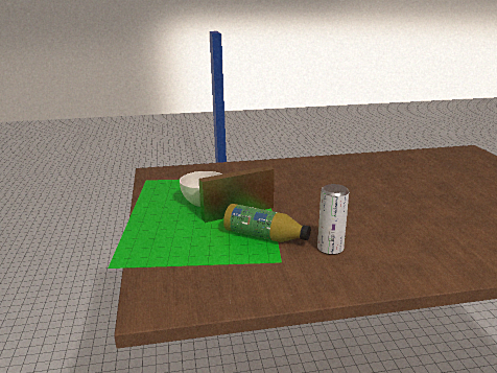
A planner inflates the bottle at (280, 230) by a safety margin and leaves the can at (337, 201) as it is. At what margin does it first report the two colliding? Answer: 2 cm.
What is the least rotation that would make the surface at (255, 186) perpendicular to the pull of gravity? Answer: 90°.
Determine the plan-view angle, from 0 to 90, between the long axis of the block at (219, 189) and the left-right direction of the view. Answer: 25°.
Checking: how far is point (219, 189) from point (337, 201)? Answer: 29 cm.
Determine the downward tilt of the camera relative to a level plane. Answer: 22°.
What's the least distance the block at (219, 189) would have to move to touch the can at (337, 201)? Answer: 20 cm.
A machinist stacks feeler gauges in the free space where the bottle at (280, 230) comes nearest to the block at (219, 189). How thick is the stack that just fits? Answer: 4 cm.
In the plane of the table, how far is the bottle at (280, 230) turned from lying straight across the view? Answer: 26°.
